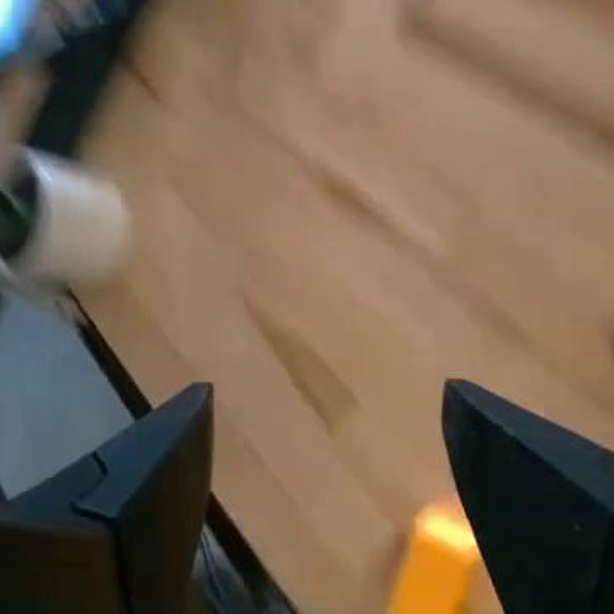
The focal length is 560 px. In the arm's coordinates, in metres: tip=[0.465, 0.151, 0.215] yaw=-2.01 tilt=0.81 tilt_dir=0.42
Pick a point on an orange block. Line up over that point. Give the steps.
Orange block: at (439, 565)
Spot straight below the gripper: (571, 391)
Offset right in the image ≈ -0.061 m
Offset up in the image ≈ -0.088 m
Image right, in the arm's axes = (cos(yaw), sin(yaw)) = (cos(-2.01), sin(-2.01)) = (-0.425, -0.905)
Image up, in the arm's axes = (-sin(yaw), cos(yaw)) = (0.905, -0.425)
Move = offset right × image right + offset up × image up = -0.061 × (-0.425, -0.905) + (-0.088) × (0.905, -0.425) = (-0.054, 0.093) m
Goal = tip + move = (0.465, 0.151) + (-0.054, 0.093) = (0.411, 0.244) m
Length of the move = √((-0.054)² + 0.093²) = 0.108 m
Lined up to begin with (within 0.02 m)? 0.108 ≥ 0.02, so no
